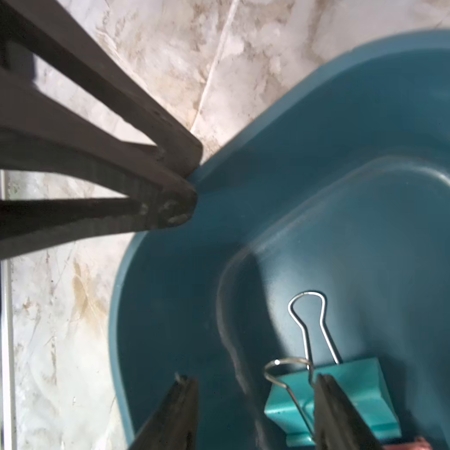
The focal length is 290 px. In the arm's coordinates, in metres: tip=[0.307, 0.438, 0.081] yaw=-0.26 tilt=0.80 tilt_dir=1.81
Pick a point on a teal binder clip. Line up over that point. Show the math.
Teal binder clip: pixel (289, 406)
Where the gripper would land: (306, 358)
Gap right in the picture ≈ -0.002 m
Gap up in the picture ≈ -0.015 m
Picture right, in the arm's axes = (cos(yaw), sin(yaw)) = (cos(-0.26), sin(-0.26)) = (0.966, -0.257)
Picture up, in the arm's axes = (-sin(yaw), cos(yaw)) = (0.257, 0.966)
Move = gap right × picture right + gap up × picture up = -0.002 × (0.966, -0.257) + (-0.015) × (0.257, 0.966) = (-0.006, -0.014) m
New position = tip + move = (0.307, 0.438) + (-0.006, -0.014) = (0.301, 0.424) m
Length of the move = √((-0.006)² + (-0.014)²) = 0.015 m
Lined up already (within 0.02 m)? 0.015 < 0.02, so yes
